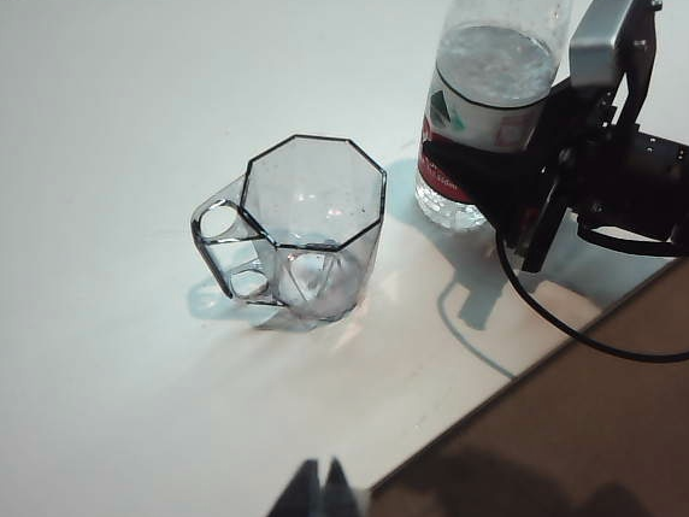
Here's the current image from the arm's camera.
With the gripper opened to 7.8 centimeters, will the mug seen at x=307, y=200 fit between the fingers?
No
